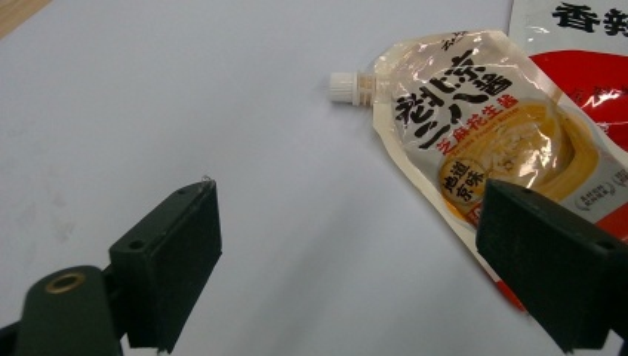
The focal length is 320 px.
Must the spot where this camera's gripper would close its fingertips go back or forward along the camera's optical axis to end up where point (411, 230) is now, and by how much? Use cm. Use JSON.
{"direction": "forward", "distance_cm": 5.6}

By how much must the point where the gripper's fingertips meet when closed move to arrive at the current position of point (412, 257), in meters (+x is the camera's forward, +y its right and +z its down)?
(0.051, 0.041, 0.033)

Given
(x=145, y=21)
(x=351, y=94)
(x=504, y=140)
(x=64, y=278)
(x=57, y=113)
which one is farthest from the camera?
(x=145, y=21)

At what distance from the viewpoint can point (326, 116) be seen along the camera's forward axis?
20.0cm

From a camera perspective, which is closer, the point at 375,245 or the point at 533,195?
the point at 533,195

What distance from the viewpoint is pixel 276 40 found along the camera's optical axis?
0.227 meters

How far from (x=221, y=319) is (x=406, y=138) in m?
0.140

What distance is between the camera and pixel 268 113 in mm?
206

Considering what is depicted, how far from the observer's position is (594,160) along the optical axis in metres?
0.144

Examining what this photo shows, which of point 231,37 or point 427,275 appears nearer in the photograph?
point 427,275

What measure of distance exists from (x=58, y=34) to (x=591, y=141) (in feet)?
1.198

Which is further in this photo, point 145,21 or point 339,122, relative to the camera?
point 145,21

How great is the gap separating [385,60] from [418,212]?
0.317 ft

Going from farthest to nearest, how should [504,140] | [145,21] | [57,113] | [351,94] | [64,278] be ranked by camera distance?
[145,21]
[57,113]
[351,94]
[504,140]
[64,278]

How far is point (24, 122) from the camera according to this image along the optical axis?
8.91 inches

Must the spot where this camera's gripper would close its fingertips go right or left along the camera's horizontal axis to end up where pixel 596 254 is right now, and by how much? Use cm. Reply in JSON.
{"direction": "right", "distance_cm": 4.4}

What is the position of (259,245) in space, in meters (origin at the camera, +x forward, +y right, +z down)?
(0.176, -0.030, 0.037)

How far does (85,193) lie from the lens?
0.200 m

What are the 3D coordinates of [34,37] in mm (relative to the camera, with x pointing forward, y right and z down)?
(257, -225, -113)

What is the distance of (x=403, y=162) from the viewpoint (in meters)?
0.182

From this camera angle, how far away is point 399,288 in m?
0.160

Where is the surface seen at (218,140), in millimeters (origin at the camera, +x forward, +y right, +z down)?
(203, -61, -24)

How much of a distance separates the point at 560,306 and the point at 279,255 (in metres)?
0.127

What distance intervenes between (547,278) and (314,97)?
16.2 centimetres

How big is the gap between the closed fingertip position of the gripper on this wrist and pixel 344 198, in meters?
0.067

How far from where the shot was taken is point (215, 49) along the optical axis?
0.231 meters

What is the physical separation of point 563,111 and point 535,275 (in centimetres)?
12.7
